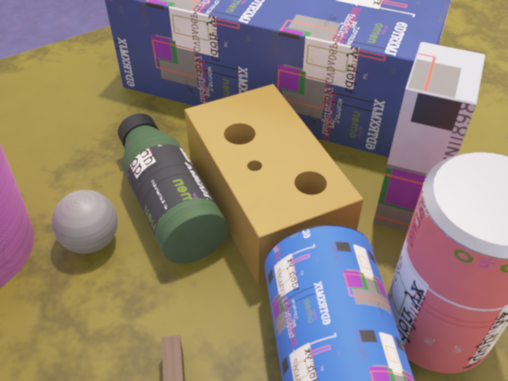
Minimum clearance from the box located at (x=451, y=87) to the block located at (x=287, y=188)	25 millimeters
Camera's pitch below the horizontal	48°
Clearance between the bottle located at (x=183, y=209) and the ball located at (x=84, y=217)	16 millimeters
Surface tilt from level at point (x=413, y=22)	0°
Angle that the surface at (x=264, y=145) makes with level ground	0°
